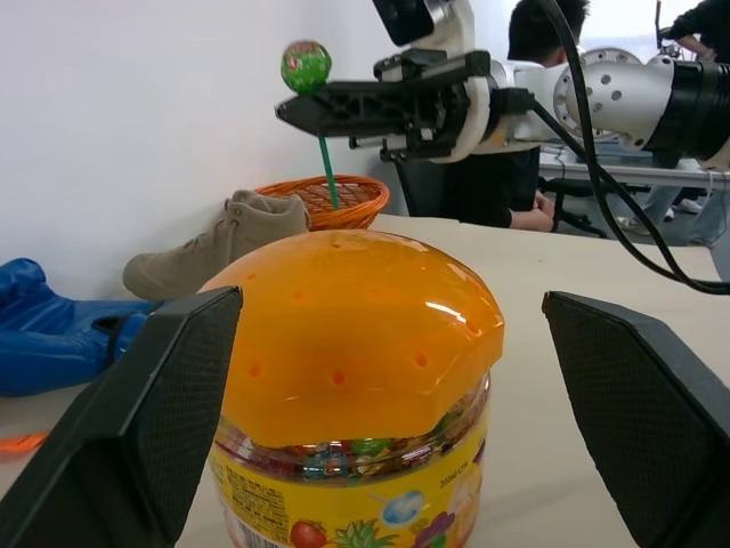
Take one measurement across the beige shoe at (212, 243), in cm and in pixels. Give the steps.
Physical size: about 26.0 cm
Edge pixels: (128, 289), (298, 197)
Size in pixels = sqrt((298 - 128)^2 + (289 - 197)^2) = 193 px
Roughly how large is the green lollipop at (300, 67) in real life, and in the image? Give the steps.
Physical size: about 2.5 cm
Edge pixels: (281, 67), (331, 67)
Size in pixels = 331 - 281 = 50 px
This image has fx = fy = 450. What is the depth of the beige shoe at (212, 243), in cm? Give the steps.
Depth = focal length * physical size / size in pixels = 450 * 26.0 / 193 = 60.6 cm
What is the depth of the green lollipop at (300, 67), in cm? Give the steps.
Depth = focal length * physical size / size in pixels = 450 * 2.5 / 50 = 22.5 cm
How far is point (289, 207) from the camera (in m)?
0.606
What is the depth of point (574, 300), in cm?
9.4
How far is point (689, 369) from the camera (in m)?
0.065
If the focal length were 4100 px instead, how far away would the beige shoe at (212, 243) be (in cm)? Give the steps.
Depth = focal length * physical size / size in pixels = 4100 * 26.0 / 193 = 552.3 cm
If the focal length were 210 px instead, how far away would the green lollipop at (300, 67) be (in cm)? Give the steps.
Depth = focal length * physical size / size in pixels = 210 * 2.5 / 50 = 10.5 cm
